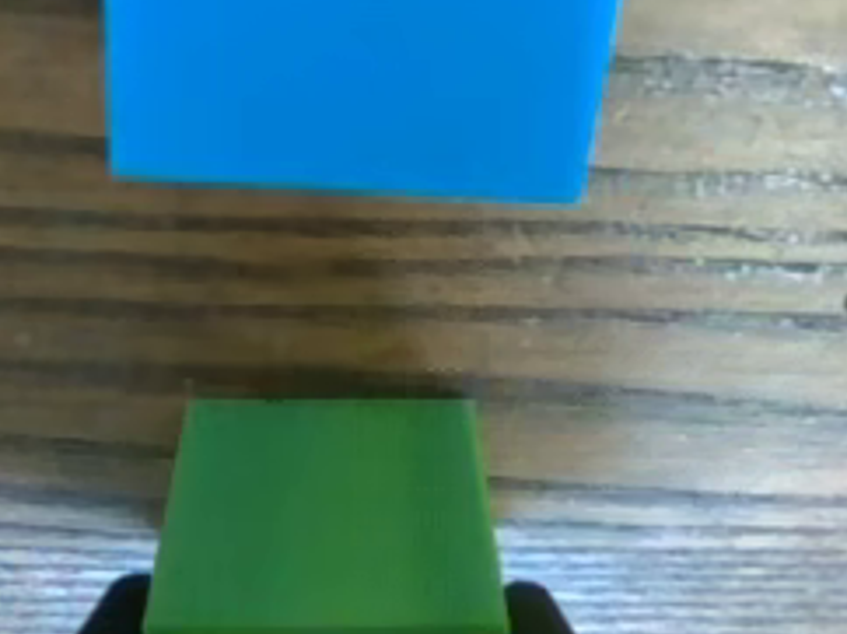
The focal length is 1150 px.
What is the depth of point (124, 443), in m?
0.10
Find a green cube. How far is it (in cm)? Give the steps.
Pixel: (323, 597)
Edges: (148, 622), (505, 616)
Size in the image = √((505 - 148)² + (622 - 616)²) = 357 px
Physical size ≈ 2.5 cm
Distance from the camera = focal length × physical size / size in the image = 1150 × 2.5 / 357 = 8.1 cm
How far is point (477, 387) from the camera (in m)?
0.10
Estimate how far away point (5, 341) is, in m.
0.10
